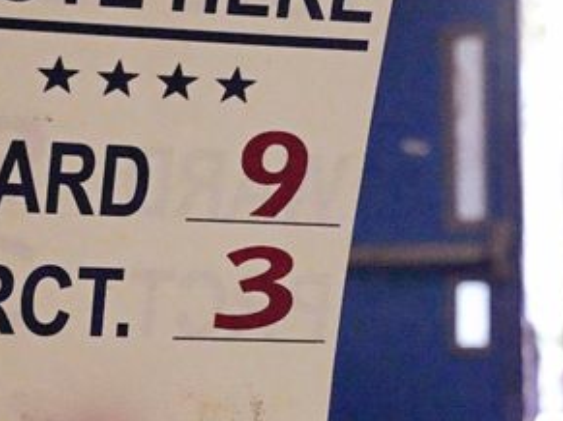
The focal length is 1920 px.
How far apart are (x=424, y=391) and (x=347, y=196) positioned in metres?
5.10

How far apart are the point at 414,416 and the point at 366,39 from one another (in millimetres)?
5137

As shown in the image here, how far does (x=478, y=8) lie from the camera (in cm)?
656

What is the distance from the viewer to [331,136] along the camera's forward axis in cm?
155

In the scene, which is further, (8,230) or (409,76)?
(409,76)

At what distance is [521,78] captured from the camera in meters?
6.53

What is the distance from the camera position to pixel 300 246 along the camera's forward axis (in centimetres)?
154

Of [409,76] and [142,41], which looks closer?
[142,41]

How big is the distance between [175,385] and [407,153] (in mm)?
5153

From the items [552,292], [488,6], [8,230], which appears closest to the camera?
[8,230]

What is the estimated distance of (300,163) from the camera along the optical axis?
1.54 metres

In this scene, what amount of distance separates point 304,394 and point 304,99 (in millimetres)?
239

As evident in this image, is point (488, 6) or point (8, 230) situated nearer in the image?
point (8, 230)

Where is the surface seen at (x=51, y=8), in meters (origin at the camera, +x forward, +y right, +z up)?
(1.47, -0.17, 0.15)

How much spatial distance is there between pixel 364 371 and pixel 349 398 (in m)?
0.11

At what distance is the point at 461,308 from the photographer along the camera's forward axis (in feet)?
21.6

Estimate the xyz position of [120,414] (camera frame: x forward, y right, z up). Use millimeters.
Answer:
(1518, -127, -161)

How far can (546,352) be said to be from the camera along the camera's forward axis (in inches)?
446

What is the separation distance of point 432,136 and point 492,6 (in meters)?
0.48

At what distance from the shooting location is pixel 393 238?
664 centimetres

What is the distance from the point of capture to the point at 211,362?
1526 millimetres

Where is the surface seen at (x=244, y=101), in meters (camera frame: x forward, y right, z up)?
(1.52, -0.03, 0.09)

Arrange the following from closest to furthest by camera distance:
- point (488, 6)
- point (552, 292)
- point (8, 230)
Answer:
point (8, 230) → point (488, 6) → point (552, 292)
